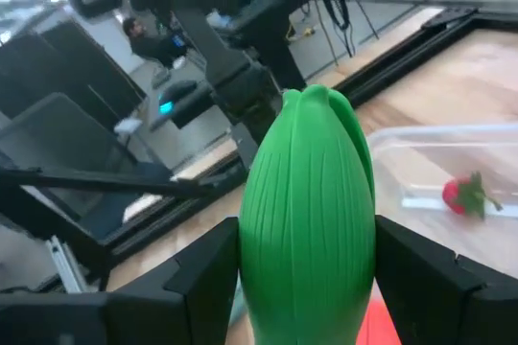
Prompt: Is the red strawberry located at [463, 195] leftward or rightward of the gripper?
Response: right

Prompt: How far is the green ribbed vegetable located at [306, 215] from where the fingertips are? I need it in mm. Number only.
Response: 28

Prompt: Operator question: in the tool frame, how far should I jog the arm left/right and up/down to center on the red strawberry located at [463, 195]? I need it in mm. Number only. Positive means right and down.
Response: (150, 55)

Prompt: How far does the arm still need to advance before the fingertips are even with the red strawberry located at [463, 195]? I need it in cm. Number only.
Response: 14.6

